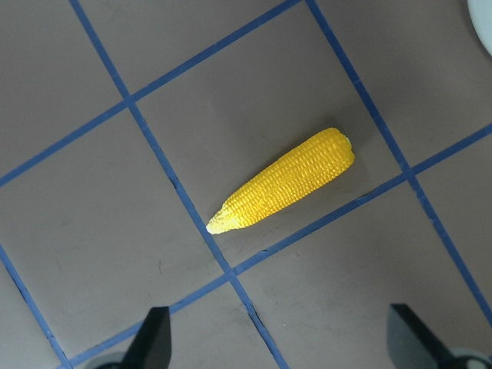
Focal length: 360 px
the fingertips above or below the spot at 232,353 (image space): Above.
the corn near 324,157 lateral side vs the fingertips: Right.
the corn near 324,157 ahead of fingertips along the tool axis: 0.213m.
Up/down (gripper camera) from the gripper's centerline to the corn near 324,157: Up.
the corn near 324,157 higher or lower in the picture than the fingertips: Higher.
